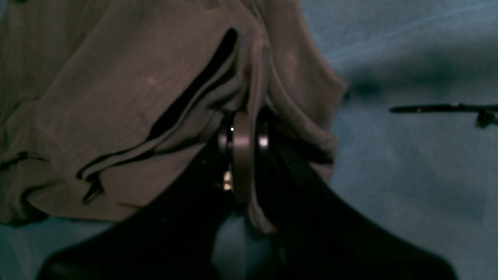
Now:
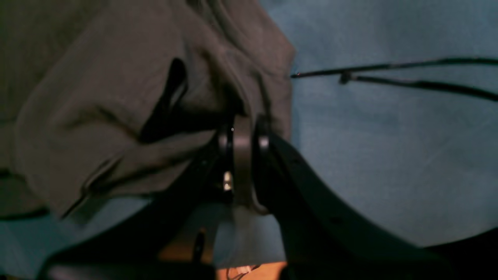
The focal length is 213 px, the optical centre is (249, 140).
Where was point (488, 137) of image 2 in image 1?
out of view
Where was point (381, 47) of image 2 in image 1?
out of view
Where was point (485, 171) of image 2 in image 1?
out of view
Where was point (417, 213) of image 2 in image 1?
out of view
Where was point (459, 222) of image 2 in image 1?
out of view
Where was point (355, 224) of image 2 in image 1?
on the gripper
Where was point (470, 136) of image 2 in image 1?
out of view
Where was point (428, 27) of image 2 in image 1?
out of view
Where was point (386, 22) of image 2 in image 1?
out of view
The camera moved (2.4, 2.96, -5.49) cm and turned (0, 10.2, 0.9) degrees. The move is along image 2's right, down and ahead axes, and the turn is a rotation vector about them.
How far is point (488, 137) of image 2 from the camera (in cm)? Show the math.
Match in image 1: out of view, so can't triangulate
Depth by eye ≈ 11.7 cm
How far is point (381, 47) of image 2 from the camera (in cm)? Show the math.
Match in image 1: out of view, so can't triangulate
Depth by eye ≈ 12.4 cm
